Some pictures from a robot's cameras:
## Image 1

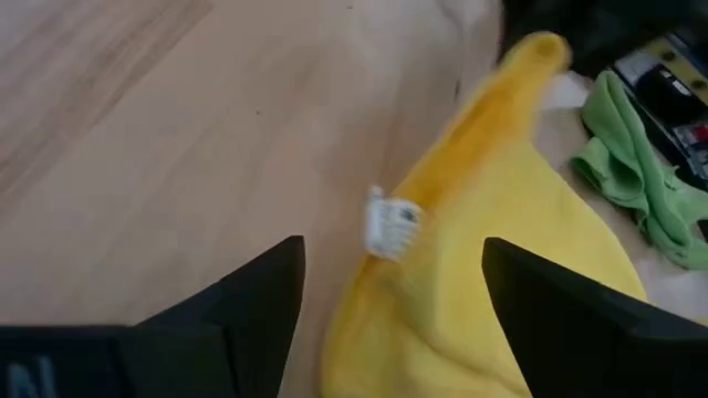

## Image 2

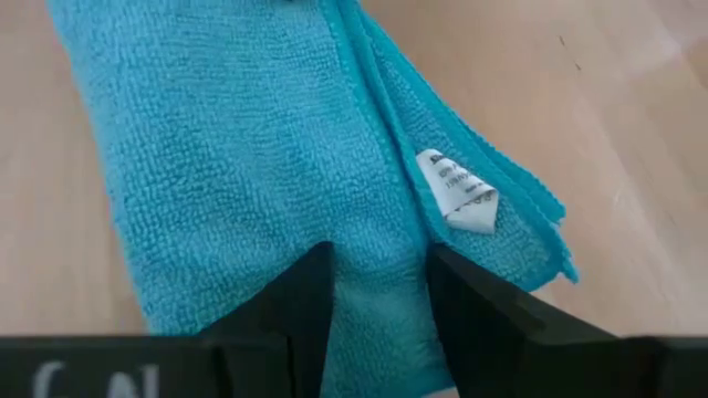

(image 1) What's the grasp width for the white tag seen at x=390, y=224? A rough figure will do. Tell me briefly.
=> About 2 centimetres across.
